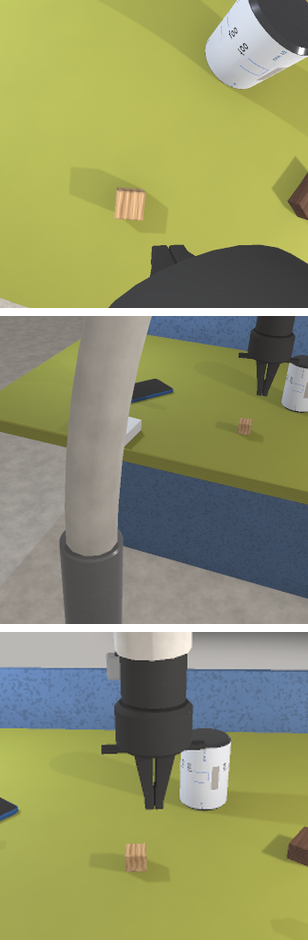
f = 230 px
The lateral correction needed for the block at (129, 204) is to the left.
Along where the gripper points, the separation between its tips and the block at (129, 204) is seven centimetres.
